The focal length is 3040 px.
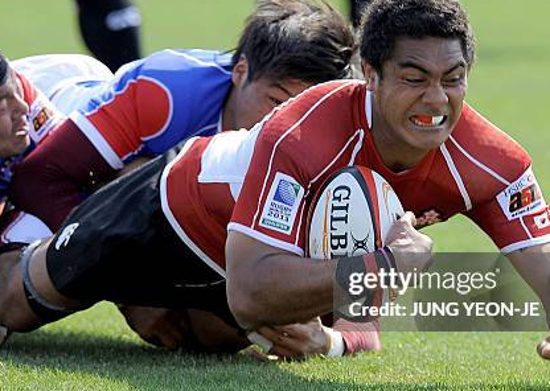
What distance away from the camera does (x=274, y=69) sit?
11.4m

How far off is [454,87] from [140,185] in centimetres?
171

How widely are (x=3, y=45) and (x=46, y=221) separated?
15.5 meters

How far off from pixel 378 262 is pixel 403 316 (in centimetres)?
291

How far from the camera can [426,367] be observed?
10.5m

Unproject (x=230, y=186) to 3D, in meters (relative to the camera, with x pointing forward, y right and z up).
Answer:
(10.07, -0.15, 0.03)

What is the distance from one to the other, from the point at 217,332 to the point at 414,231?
196 centimetres

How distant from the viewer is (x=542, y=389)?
31.1ft

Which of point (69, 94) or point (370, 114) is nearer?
point (370, 114)

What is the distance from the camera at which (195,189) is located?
33.7 ft

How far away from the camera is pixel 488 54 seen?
2782cm

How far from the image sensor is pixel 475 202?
32.2 ft

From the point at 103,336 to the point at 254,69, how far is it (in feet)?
4.14

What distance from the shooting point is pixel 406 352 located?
11088mm

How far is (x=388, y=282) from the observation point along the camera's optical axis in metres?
9.04

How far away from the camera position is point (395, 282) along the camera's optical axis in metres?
9.06

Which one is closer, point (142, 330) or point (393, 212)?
point (393, 212)

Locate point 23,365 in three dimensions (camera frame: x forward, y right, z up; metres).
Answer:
(10.39, -0.86, -0.58)

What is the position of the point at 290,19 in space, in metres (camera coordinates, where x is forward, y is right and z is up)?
(11.75, 0.06, 0.68)

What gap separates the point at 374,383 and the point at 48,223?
210 cm

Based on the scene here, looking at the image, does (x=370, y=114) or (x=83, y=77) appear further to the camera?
(x=83, y=77)
